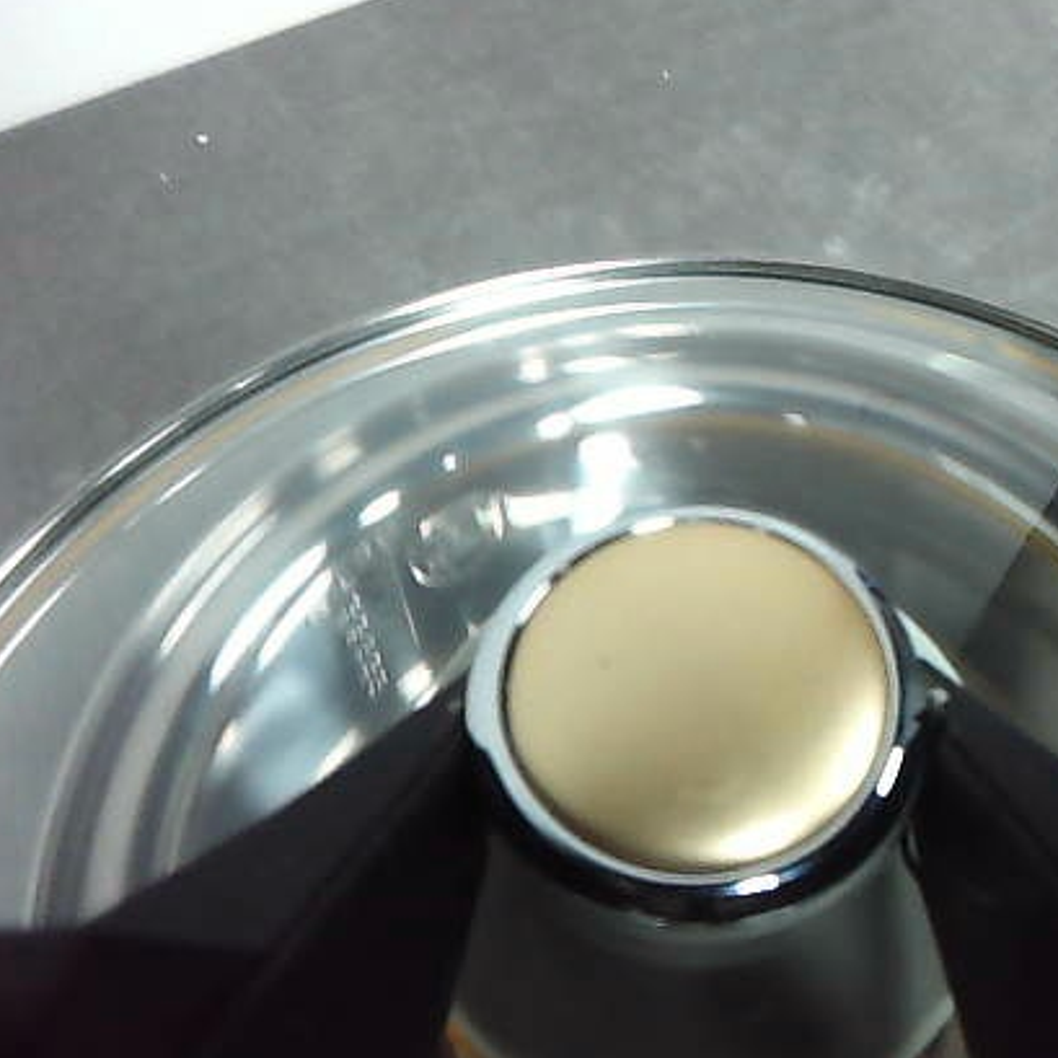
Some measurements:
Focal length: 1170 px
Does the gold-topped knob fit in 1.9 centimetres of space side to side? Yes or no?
No
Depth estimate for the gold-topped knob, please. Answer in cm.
10.3 centimetres
